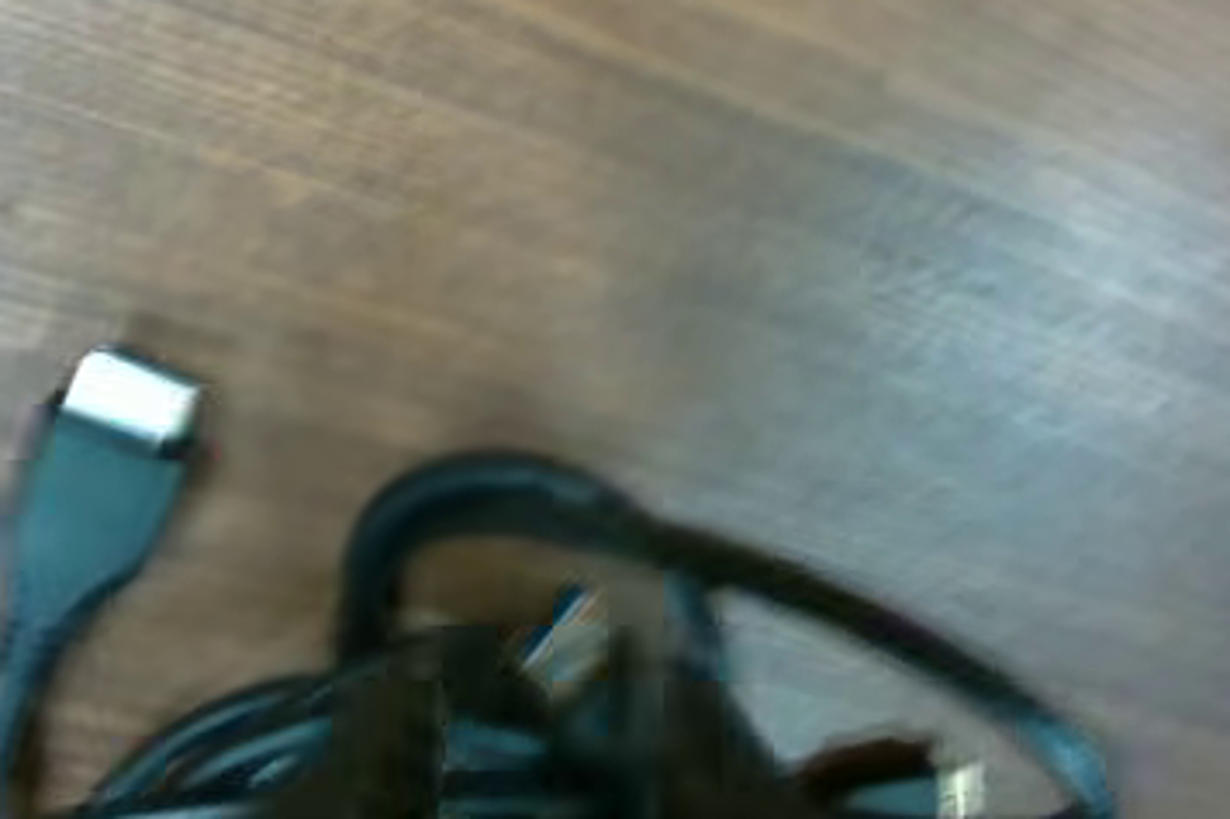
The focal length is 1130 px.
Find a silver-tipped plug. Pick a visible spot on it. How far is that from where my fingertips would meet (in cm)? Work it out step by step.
Where the fingertips would meet: pixel (544, 708), depth ≈ 9.5 cm
Silver-tipped plug: pixel (126, 412), depth ≈ 15.4 cm
Forward = object depth - fingertip depth = 15.4 - 9.5 = 5.9 cm
Right of the fingertips ≈ -5.8 cm
Down from the fingertips ≈ -2.0 cm
Distance = √(forward² + right² + down²) = √(5.9² + (-5.8)² + (-2.0)²) = 8.5 cm
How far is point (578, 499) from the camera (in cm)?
17.9
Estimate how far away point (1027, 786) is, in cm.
22.1
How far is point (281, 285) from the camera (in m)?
0.159
